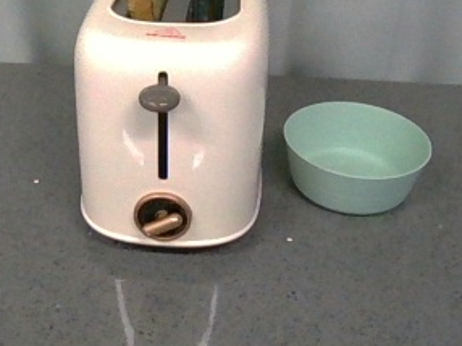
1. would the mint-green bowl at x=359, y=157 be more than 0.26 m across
no
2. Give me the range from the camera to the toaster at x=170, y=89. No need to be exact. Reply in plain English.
The toaster at x=170, y=89 sits 38 cm from the camera.
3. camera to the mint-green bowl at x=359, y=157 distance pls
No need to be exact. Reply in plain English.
The camera sees the mint-green bowl at x=359, y=157 at a depth of 58 cm.
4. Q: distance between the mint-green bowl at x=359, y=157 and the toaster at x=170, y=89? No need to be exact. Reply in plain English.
From the mint-green bowl at x=359, y=157 to the toaster at x=170, y=89 it is 26 cm.
